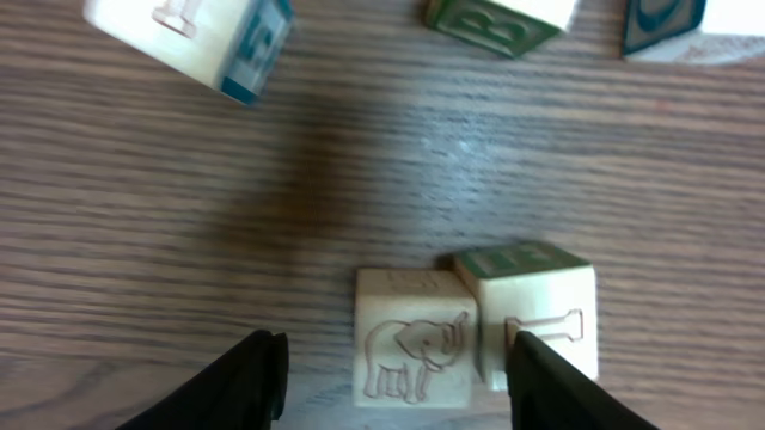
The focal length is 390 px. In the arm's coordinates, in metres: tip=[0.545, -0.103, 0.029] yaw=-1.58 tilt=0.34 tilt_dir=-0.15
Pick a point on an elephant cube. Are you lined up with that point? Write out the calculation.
Elephant cube: at (415, 303)
Going straight down, the gripper lands at: (380, 348)
Gap right in the picture ≈ 0.008 m
Gap up in the picture ≈ 0.011 m
Picture right, in the arm's axes = (cos(yaw), sin(yaw)) = (cos(-1.58), sin(-1.58)) = (-0.009, -1.000)
Picture up, in the arm's axes = (-sin(yaw), cos(yaw)) = (1.000, -0.009)
Move = gap right · picture right + gap up · picture up = 0.008 · (-0.009, -1.000) + 0.011 · (1.000, -0.009) = (0.011, -0.008) m
New position = tip + move = (0.545, -0.103) + (0.011, -0.008) = (0.556, -0.111) m
Length of the move = √(0.011² + (-0.008)²) = 0.014 m
Lined up (within 0.02 m)? 0.014 < 0.02, so yes
